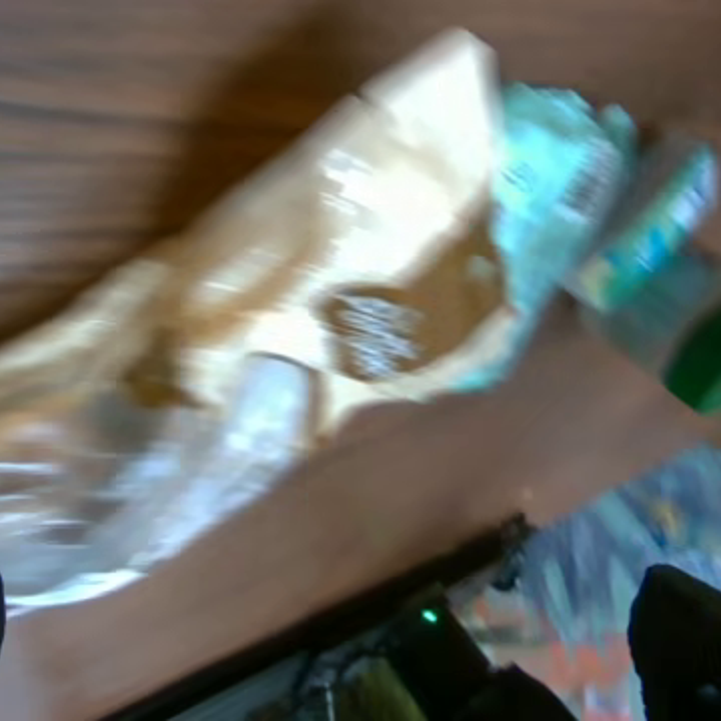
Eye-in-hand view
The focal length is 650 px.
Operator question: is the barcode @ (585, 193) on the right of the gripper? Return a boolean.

True

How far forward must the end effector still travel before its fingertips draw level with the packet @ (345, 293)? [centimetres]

About 8.6 centimetres, forward only.

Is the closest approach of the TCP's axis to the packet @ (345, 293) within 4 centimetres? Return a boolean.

True

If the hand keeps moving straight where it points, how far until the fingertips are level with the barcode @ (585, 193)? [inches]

Estimated 6.9 inches.

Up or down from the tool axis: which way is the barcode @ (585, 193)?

It's up in the gripper's frame.

